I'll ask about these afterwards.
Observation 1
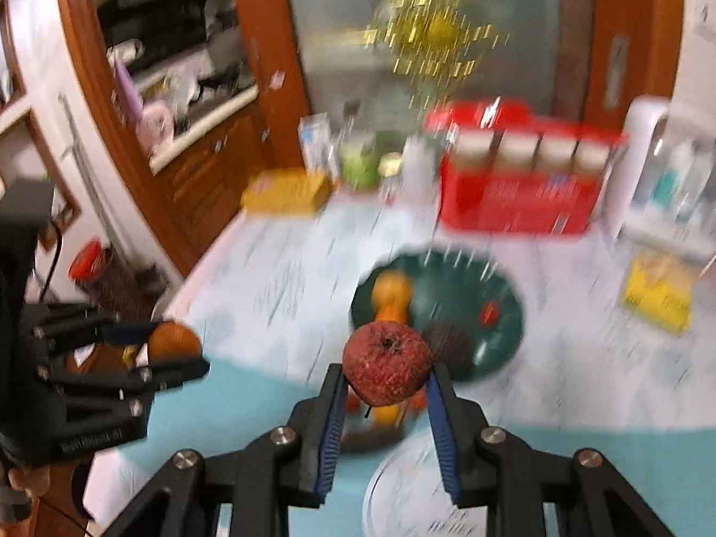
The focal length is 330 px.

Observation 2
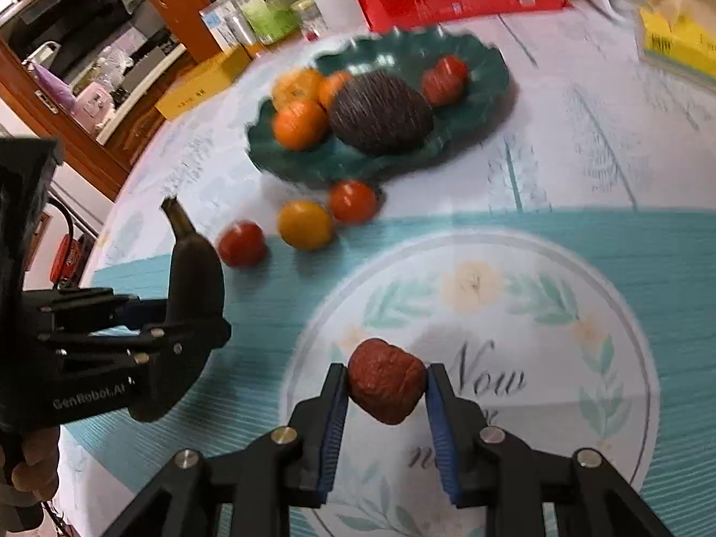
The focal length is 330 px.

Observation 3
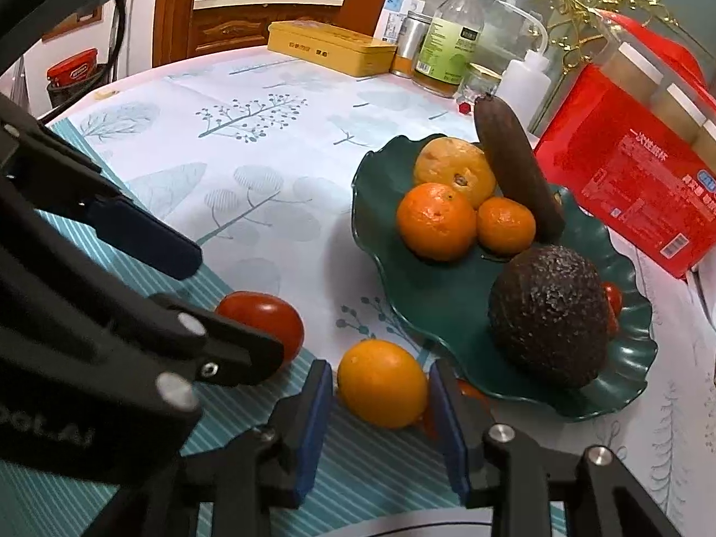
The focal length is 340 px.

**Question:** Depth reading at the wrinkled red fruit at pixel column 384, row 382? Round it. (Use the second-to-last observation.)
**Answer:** 11 centimetres

